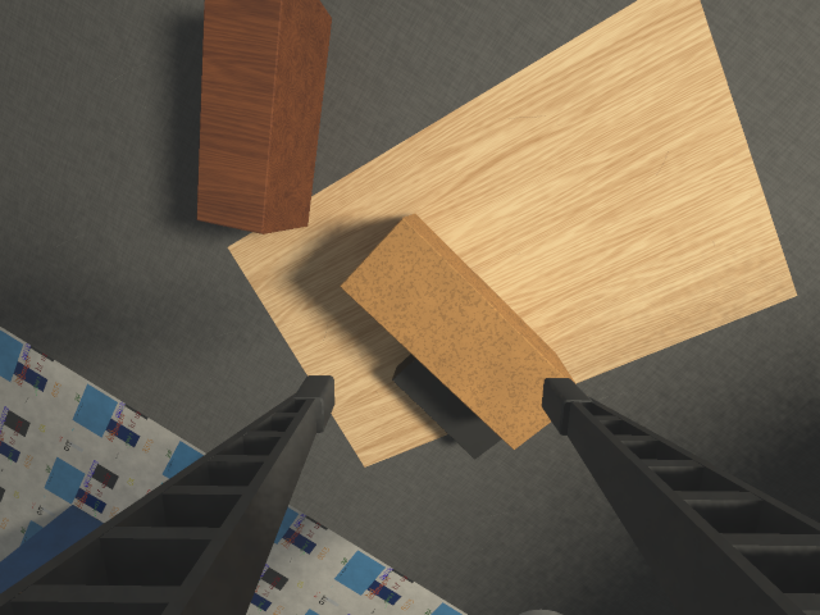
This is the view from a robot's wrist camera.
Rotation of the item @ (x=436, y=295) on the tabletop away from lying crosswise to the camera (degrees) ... 44
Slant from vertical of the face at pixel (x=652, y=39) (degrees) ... 90
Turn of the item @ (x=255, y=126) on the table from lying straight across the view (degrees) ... 79
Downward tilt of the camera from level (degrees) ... 73
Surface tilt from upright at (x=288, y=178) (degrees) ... 0
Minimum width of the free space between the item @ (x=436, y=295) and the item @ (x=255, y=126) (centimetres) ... 7
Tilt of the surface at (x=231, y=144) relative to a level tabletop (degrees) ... 0
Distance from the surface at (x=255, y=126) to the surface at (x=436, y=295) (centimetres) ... 17
